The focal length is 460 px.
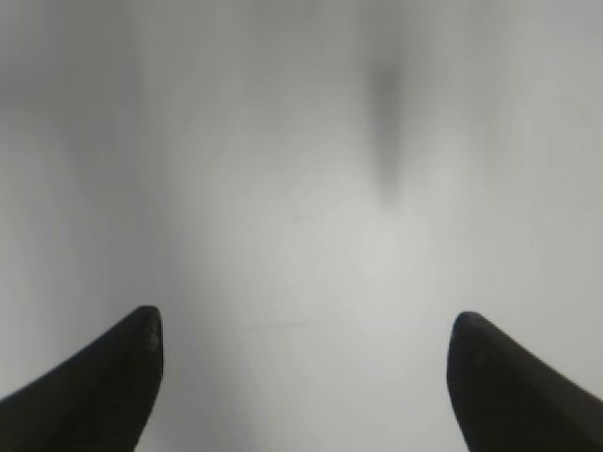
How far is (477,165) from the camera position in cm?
18.0

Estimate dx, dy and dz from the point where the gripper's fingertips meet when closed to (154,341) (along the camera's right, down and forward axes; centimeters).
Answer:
(-3.8, 0.0, -0.7)

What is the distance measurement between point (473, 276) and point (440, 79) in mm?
85

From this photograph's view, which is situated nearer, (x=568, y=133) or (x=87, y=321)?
(x=568, y=133)

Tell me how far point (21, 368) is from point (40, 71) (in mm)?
149

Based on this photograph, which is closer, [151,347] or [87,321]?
[151,347]

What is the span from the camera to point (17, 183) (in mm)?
193

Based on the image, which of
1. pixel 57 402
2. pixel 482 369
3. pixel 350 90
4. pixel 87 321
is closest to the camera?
pixel 57 402

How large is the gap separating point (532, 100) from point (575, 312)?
9.7cm

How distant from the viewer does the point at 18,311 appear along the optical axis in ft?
0.716

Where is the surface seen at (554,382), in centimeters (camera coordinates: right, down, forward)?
(4.6, 3.2, 8.6)

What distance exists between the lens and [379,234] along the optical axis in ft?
0.637

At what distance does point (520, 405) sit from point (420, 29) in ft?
0.412

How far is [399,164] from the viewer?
7.16 inches

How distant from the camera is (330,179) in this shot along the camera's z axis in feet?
0.609

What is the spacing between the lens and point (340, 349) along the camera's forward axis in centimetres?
21.8

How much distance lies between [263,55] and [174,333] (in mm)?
134

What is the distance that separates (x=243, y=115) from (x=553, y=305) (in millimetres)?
155

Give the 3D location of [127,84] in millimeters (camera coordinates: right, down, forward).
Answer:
(-65, -48, 175)

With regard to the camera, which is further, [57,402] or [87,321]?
[87,321]

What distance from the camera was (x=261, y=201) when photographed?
0.191m

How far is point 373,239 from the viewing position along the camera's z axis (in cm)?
19.5

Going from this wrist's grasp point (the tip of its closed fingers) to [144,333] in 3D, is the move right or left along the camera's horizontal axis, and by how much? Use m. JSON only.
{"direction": "left", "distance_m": 0.038}

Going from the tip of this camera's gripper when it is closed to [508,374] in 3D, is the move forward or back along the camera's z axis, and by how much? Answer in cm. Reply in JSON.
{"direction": "back", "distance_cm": 3.0}

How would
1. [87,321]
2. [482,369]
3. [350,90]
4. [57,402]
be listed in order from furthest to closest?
[87,321], [350,90], [482,369], [57,402]

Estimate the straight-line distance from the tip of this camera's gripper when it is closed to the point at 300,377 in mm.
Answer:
116

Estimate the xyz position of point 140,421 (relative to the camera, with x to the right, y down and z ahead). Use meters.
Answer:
(-0.037, 0.048, 0.107)
